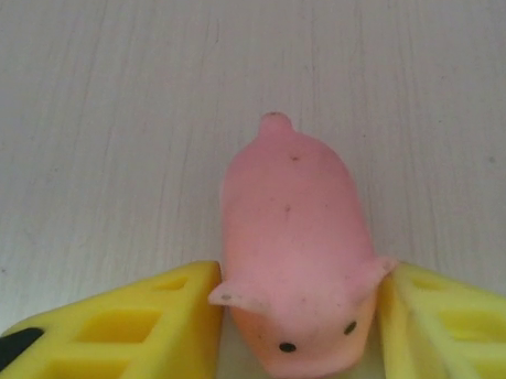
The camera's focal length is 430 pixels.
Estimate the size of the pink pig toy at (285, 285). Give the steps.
Actual size ≈ 4.0 cm
Edges: (258, 358), (335, 154)
Size in pixels = sqrt((335 - 258)^2 + (358 - 154)^2) = 218 px
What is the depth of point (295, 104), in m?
0.116
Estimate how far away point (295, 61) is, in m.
0.122
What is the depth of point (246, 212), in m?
0.078
